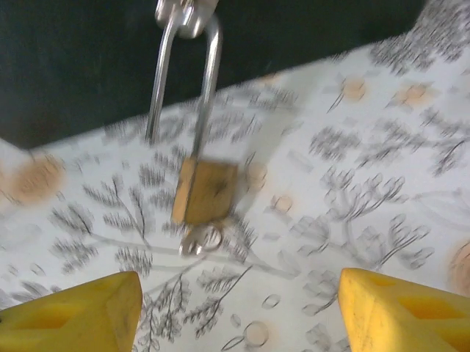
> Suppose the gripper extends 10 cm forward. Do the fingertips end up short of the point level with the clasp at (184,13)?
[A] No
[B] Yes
A
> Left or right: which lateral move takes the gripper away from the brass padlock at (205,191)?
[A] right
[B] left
A
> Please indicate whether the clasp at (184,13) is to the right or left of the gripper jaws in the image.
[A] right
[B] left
B
